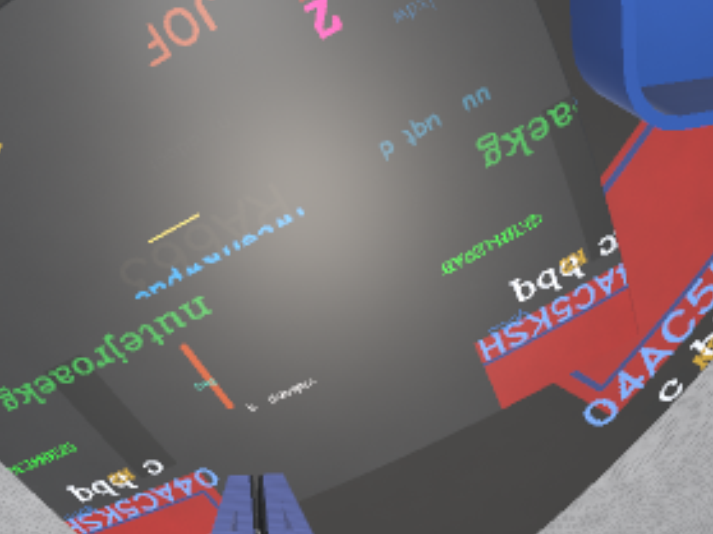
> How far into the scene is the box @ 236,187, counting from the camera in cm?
About 16 cm.
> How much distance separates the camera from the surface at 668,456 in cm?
The camera is 181 cm from the surface at 668,456.
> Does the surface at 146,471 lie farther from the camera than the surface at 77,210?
Yes
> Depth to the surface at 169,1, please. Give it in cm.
Roughly 14 cm from the viewpoint.
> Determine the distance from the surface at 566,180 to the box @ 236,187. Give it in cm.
Around 9 cm, point to point.
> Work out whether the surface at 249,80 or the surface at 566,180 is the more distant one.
My answer is the surface at 566,180.
